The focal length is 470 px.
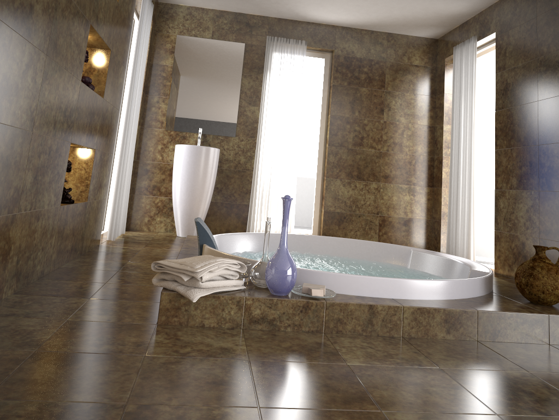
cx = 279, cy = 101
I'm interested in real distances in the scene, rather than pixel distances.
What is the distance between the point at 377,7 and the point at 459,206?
2.19 metres

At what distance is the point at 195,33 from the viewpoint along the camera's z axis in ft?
17.5

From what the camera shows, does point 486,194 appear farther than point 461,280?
Yes

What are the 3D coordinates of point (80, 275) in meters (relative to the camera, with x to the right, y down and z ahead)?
(-1.08, 0.95, 2.57)

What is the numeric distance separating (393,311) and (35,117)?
1782 mm

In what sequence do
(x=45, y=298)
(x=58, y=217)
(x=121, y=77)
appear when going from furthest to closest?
1. (x=121, y=77)
2. (x=58, y=217)
3. (x=45, y=298)

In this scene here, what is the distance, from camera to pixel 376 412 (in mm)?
1257

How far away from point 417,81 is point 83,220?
157 inches

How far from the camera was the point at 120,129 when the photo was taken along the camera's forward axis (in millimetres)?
4821

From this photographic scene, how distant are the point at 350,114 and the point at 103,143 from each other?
2.88 m

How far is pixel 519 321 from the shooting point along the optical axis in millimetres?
2041

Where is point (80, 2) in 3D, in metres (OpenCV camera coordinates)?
(-1.09, -0.54, 2.59)

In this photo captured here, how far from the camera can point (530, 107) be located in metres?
3.88

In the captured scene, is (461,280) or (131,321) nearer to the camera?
(131,321)

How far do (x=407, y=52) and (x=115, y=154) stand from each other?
350 cm

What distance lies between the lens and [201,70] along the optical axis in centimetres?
526

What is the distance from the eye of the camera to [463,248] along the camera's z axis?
15.0ft

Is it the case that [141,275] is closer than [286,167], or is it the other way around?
[141,275]

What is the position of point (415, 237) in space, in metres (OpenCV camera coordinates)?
(1.52, 1.52, 5.30)

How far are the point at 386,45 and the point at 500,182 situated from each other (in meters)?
2.12

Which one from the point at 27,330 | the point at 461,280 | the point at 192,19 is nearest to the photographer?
the point at 27,330

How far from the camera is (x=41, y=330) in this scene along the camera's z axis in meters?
1.66

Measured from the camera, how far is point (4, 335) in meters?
1.58
